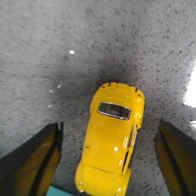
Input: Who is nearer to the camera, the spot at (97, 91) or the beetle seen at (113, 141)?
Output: the beetle seen at (113, 141)
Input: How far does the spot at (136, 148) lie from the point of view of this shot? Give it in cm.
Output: about 18.8cm
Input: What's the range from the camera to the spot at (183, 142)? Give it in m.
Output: about 0.085m
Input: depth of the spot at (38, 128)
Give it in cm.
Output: about 21.6cm
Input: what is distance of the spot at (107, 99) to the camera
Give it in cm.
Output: about 16.2cm
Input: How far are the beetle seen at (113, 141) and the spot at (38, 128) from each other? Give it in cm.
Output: about 9.9cm
